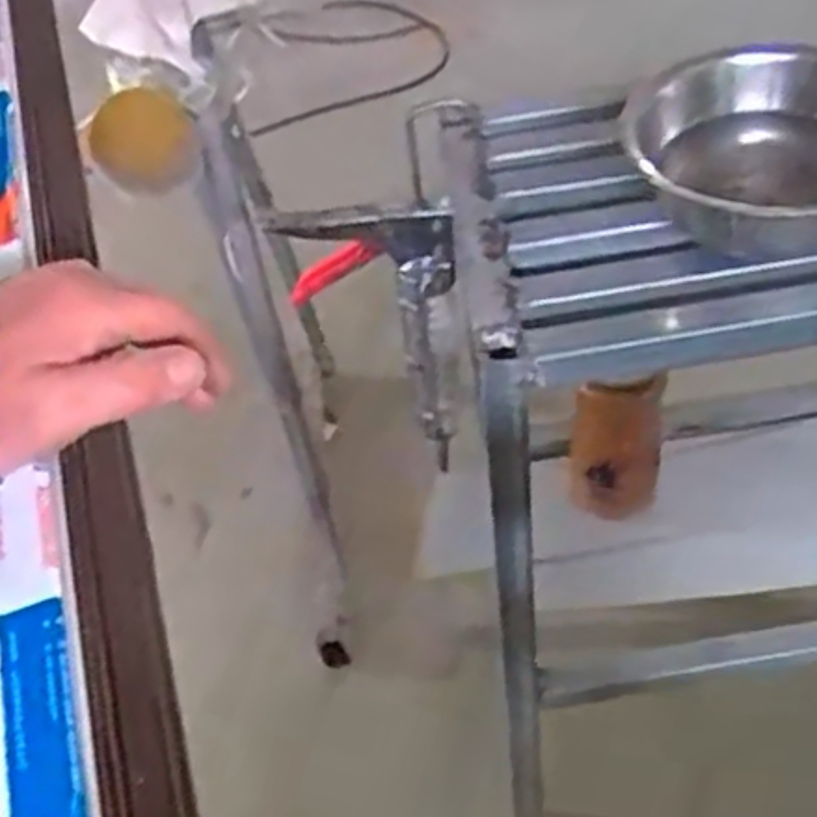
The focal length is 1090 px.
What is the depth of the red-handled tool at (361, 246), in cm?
100.1
